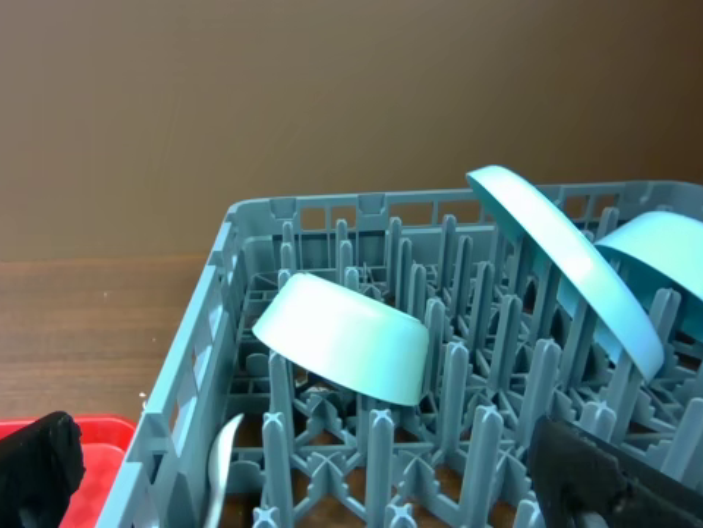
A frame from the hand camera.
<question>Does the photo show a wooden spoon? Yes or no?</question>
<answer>no</answer>
<question>Estimate how far the white spoon near (224, 462) lies from point (126, 104) in the physical scene. (in centimeters) Roughly is fine. Say it as you would aloud.</question>
<answer>forty-four centimetres</answer>
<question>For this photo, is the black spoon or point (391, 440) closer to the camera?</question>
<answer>not found</answer>
